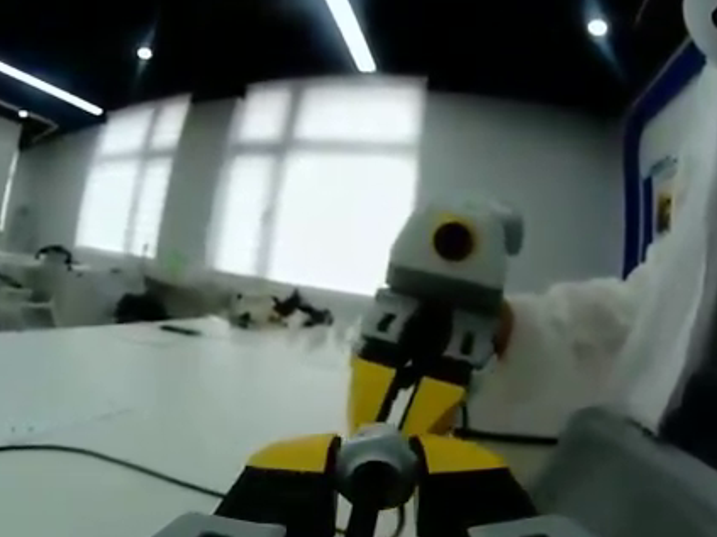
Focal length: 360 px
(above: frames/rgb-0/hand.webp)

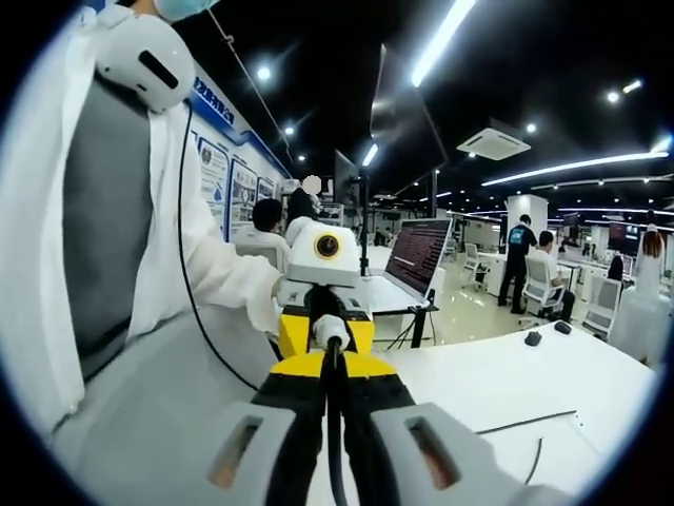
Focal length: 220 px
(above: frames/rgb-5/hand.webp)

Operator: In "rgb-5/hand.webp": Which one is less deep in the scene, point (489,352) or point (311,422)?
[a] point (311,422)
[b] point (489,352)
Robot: a
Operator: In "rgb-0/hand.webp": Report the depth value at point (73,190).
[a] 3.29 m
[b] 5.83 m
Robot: a
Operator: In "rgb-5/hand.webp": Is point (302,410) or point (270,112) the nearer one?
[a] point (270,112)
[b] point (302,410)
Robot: b
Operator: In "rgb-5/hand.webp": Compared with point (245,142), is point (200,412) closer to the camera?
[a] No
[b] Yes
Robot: b
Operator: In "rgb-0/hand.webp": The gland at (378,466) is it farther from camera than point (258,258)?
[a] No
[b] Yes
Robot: a
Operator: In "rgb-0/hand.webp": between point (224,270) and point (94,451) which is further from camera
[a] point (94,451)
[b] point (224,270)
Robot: b
